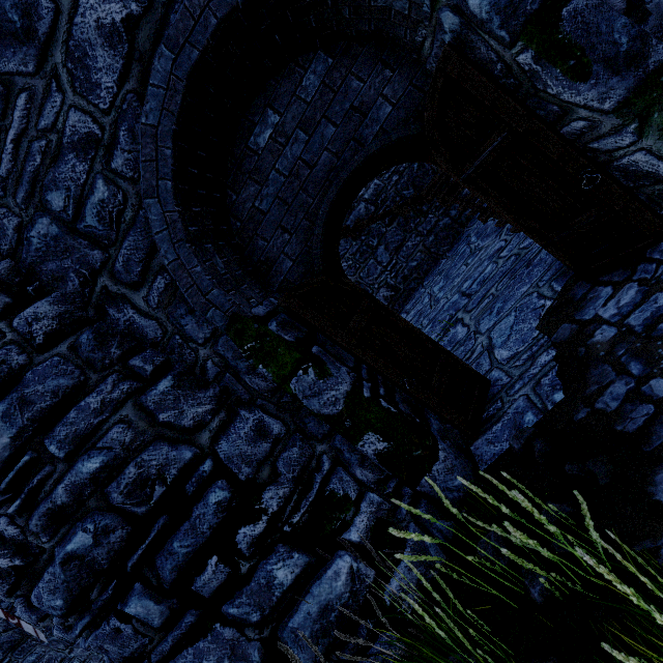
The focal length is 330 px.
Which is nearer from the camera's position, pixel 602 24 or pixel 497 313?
pixel 602 24

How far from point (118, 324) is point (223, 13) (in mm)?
2760

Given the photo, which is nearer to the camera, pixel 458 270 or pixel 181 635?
pixel 181 635

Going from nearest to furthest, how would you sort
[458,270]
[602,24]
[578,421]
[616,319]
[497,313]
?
[602,24], [578,421], [616,319], [497,313], [458,270]

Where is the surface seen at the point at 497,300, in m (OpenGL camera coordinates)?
(2.67, 0.49, -5.32)

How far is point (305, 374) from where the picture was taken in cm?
303

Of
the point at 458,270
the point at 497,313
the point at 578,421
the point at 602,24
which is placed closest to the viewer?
the point at 602,24

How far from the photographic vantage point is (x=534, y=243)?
5.44m

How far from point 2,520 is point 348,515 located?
114 inches

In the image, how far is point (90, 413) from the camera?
292 cm

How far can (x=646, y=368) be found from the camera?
2525 millimetres

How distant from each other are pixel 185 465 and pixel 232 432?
0.47 m

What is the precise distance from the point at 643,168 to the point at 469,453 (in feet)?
9.54

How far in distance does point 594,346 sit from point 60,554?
4.98 meters

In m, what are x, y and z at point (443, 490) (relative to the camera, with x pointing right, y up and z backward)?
(1.09, -1.55, -3.22)

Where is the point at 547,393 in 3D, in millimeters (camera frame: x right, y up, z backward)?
(2111, -602, -3240)

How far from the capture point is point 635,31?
2.09 meters

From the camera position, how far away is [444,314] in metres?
7.04

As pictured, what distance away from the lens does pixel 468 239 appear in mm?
8945

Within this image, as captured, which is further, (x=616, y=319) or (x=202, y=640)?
(x=616, y=319)

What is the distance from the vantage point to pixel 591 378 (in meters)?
2.90

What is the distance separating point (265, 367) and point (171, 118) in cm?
217

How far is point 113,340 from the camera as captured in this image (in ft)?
10.7
